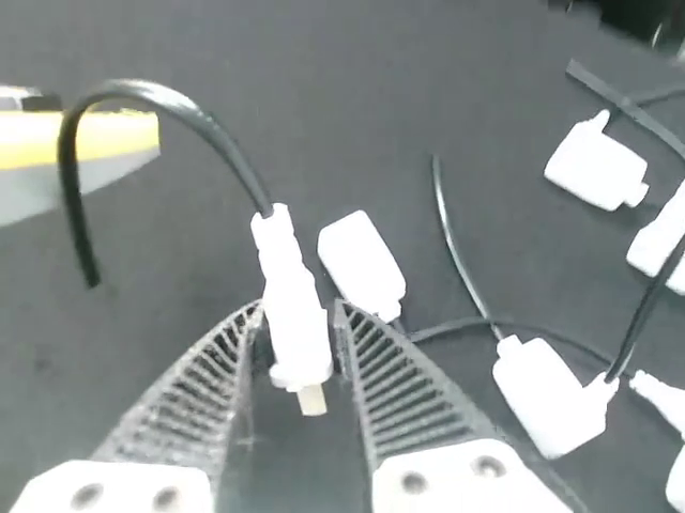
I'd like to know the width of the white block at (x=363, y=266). 3 cm.
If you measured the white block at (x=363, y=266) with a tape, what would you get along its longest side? 6 cm.
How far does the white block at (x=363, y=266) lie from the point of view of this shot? 25 cm.
